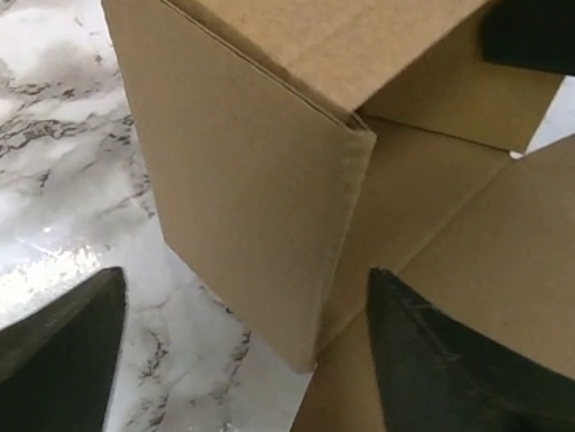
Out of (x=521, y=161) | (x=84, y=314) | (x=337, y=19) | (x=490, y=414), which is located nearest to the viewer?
(x=490, y=414)

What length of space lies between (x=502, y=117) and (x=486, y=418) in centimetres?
14.3

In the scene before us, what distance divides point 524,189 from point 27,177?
0.600 feet

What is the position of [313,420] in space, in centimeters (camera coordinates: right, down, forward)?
(0.8, 5.9, 17.6)

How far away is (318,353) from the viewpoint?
0.168 metres

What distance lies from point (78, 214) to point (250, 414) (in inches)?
4.13

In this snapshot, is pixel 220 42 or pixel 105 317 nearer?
pixel 220 42

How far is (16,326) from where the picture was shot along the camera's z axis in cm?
10.5

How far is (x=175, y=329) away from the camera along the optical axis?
243 mm

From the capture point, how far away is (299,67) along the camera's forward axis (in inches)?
3.54

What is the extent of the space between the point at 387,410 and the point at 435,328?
0.033m

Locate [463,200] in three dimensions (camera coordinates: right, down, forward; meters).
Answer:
(0.057, -0.005, 0.198)

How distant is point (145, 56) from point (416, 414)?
8.2 centimetres

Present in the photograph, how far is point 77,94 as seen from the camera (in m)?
0.245

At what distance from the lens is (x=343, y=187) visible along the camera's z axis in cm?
9.7

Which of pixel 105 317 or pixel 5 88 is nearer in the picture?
pixel 105 317

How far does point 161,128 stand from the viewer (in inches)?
5.25

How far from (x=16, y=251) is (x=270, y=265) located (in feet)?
0.451

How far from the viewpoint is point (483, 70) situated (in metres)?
0.180

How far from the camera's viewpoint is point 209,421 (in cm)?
24.1

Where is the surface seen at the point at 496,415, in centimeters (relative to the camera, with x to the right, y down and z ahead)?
(2.3, 2.2, 6.8)

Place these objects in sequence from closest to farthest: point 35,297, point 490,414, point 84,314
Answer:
point 490,414
point 84,314
point 35,297

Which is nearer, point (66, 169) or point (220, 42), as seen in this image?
point (220, 42)
